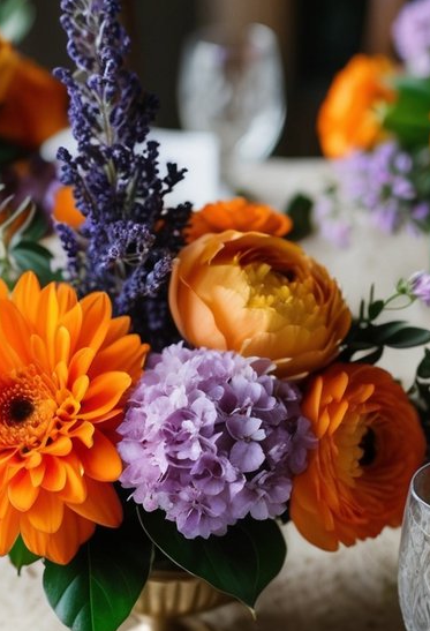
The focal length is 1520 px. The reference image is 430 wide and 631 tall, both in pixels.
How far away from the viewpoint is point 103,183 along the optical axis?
920mm

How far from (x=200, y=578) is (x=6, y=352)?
0.19 meters

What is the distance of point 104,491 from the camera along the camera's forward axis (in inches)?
34.0

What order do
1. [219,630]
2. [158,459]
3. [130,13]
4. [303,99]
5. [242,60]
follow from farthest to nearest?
1. [303,99]
2. [130,13]
3. [242,60]
4. [219,630]
5. [158,459]

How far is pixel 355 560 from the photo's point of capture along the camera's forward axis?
3.84ft

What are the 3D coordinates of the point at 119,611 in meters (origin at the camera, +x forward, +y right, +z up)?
(0.87, -0.05, -0.17)

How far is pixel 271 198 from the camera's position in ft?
5.84

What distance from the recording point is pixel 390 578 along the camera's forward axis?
1148mm

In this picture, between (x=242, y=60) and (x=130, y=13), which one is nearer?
(x=242, y=60)

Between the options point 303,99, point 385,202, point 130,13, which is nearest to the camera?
point 385,202

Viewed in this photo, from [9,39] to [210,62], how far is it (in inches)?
17.1

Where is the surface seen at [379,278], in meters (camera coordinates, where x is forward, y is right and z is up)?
(1.62, 0.17, 0.04)

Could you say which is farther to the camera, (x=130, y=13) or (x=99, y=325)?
(x=130, y=13)

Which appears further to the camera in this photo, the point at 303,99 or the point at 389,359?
the point at 303,99

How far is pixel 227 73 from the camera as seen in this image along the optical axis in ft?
5.91

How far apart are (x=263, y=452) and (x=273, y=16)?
9.19 ft

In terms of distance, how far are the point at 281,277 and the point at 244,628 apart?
301mm

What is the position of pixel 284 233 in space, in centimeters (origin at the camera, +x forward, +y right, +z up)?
(99, 4, 5)

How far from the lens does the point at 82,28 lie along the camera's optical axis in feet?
2.94

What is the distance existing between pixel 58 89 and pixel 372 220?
33 centimetres

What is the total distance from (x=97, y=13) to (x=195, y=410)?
0.78ft

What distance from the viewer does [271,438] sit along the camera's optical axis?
33.9 inches

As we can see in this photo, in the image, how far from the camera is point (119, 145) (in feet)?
2.97
